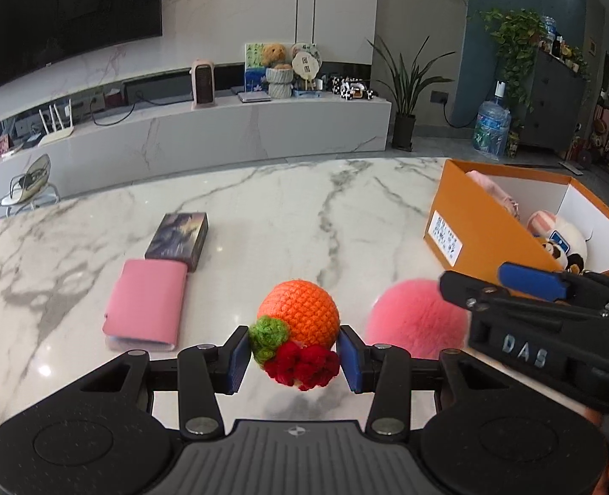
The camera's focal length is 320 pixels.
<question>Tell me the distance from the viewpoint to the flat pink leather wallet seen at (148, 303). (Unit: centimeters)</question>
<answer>27.1 centimeters or so.</answer>
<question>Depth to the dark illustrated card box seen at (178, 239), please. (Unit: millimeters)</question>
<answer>Around 343 millimeters.</answer>
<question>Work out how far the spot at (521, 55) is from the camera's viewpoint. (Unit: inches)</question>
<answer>Around 64.5 inches.</answer>
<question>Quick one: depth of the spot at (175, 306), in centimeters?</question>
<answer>Around 28.0 centimeters.</answer>
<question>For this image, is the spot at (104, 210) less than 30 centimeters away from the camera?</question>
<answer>No.</answer>
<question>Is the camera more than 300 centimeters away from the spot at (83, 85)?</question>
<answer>No.</answer>
